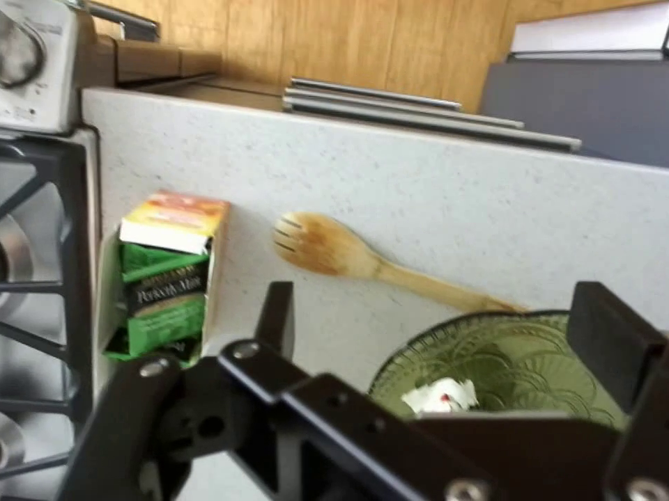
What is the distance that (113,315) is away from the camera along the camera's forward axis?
0.392 m

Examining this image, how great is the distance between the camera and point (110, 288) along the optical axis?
1.255 ft

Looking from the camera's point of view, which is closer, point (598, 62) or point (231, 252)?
point (231, 252)

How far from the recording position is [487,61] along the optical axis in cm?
140.2

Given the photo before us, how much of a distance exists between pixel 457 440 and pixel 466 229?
442 mm

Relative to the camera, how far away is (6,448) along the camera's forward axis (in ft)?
1.930

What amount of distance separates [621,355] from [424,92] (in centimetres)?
138.3

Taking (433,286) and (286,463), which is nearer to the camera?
(286,463)

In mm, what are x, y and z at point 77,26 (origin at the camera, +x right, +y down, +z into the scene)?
(-217, -189, 432)

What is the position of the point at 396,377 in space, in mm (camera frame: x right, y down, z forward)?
(52, 107, 428)

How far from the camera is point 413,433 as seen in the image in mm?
84

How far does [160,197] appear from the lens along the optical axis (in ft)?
1.491

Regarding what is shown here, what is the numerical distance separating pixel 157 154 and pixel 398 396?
0.306m

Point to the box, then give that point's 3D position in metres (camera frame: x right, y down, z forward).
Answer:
(174, 216), at (-0.129, -0.027, 0.413)

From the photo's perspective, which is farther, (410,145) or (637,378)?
(410,145)

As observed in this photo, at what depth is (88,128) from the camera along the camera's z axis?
17.85 inches

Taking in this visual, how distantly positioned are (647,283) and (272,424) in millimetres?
572

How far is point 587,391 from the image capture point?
1.481ft
